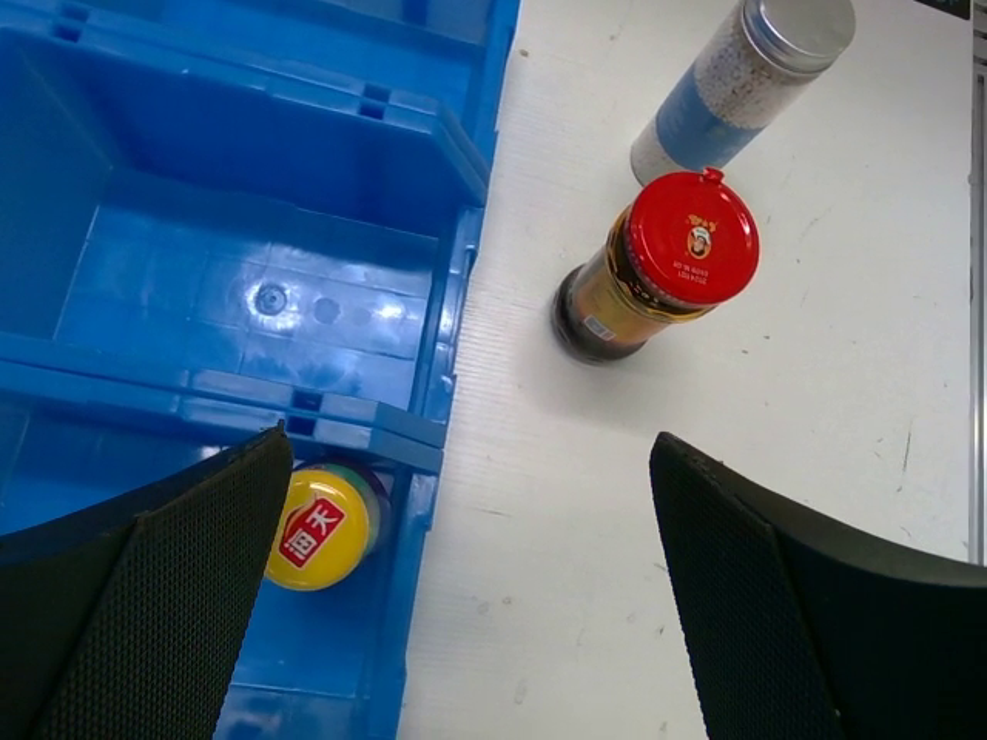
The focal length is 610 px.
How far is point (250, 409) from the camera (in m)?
0.249
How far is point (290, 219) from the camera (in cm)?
37.7
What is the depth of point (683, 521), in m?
0.124
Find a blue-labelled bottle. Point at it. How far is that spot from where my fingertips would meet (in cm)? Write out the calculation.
Where the fingertips would meet: pixel (468, 446), depth ≈ 14.9 cm
Blue-labelled bottle: pixel (773, 47), depth ≈ 29.9 cm
Ahead = object depth - fingertip depth = 29.9 - 14.9 = 15.0 cm
Right of the fingertips ≈ 14.6 cm
Down from the fingertips ≈ -18.3 cm
Total distance = sqrt(ahead^2 + right^2 + down^2) = sqrt(15.0^2 + 14.6^2 + (-18.3)^2) = 27.8 cm
